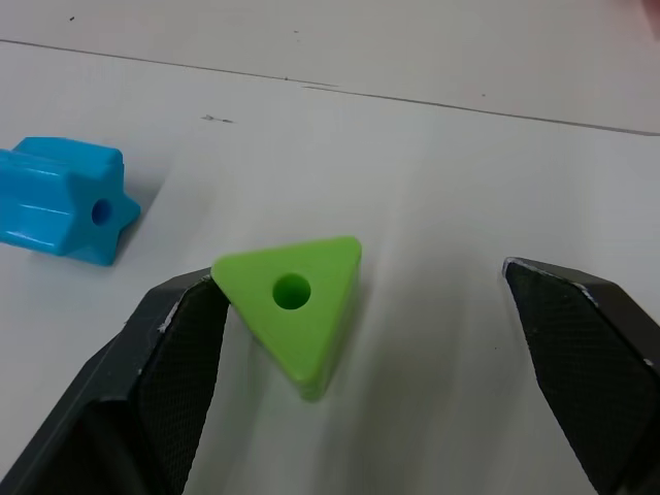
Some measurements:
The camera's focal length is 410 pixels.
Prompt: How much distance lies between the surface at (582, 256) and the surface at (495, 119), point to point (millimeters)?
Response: about 52 mm

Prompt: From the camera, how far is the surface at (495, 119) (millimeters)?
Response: about 132 mm

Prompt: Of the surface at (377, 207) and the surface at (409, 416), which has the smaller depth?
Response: the surface at (409, 416)

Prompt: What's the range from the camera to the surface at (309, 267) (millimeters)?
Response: about 88 mm

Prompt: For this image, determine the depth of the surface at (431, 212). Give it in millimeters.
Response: about 116 mm

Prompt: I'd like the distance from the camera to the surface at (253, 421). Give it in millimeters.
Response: about 92 mm

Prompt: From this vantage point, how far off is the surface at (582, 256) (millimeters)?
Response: about 108 mm

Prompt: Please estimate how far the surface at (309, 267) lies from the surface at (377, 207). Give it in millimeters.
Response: about 38 mm

